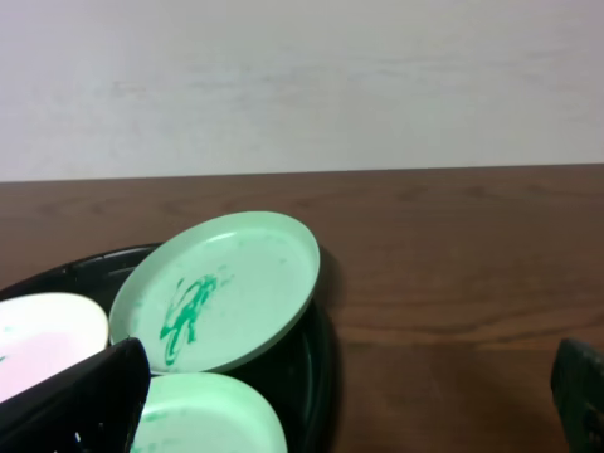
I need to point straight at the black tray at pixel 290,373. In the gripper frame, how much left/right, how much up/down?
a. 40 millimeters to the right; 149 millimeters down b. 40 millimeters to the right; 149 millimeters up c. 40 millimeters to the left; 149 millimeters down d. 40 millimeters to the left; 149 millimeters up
c.

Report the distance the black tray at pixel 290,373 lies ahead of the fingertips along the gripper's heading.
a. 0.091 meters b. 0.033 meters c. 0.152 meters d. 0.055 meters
c.

